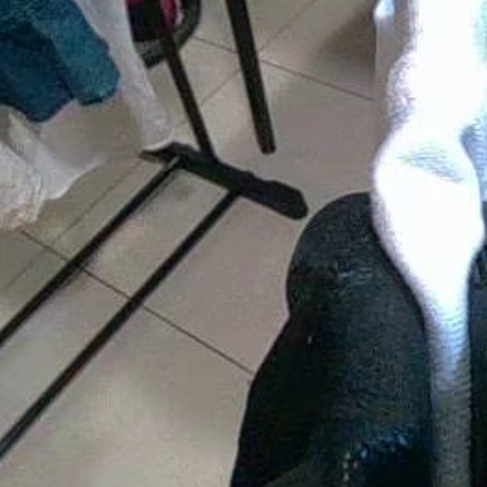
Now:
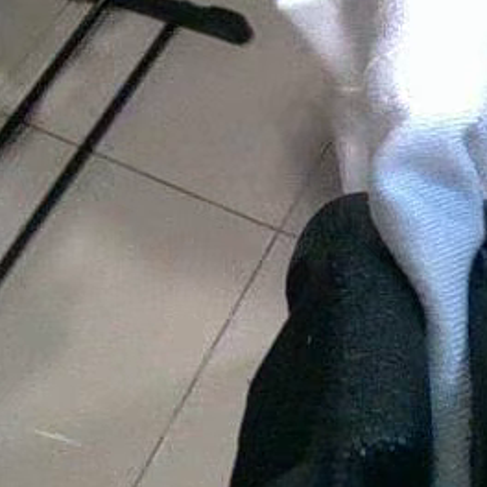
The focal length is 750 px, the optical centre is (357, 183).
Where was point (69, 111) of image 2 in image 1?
[125, 262]
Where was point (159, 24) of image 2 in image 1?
[222, 191]
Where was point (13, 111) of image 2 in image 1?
[73, 256]
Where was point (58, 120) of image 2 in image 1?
[113, 270]
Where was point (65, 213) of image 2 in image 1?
[105, 362]
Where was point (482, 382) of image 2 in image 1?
on the gripper
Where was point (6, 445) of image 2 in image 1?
out of view
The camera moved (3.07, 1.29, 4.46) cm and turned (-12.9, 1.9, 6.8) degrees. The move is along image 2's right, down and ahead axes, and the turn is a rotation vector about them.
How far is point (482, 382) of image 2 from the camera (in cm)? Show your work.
In image 1: it moves with the camera, so can't triangulate
Depth by eye ≈ 6.2 cm
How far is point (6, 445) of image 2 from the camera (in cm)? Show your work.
In image 1: out of view, so can't triangulate
Depth by eye ≈ 87.9 cm
